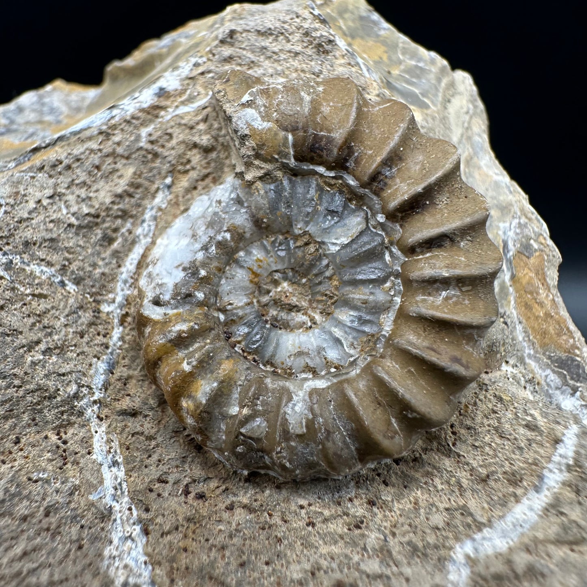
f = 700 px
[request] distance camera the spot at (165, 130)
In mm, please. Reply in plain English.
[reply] Along the camera's viewing axis, the spot at (165, 130) is 66 mm out.
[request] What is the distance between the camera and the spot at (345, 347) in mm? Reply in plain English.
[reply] From the look of it, the spot at (345, 347) is 57 mm from the camera.
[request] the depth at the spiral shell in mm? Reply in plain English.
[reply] Looking through the camera, the spiral shell is about 59 mm away.
